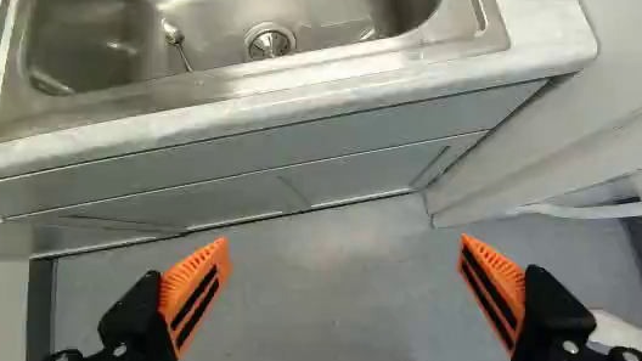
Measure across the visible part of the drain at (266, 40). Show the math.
Real span ≈ 9.5 cm
Edge pixels: (245, 44), (293, 37)
Span in the image = √((293 - 245)² + (44 - 37)²) = 49 px
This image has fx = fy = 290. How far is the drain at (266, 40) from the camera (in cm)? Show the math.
Depth = focal length × real span / span in the image = 290 × 9.5 / 49 = 56.2 cm
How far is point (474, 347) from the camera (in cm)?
102.6
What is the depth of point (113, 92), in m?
0.33
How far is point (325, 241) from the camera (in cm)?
113.7
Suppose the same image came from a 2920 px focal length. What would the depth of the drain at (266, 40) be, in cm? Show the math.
Depth = focal length × real span / span in the image = 2920 × 9.5 / 49 = 566.1 cm
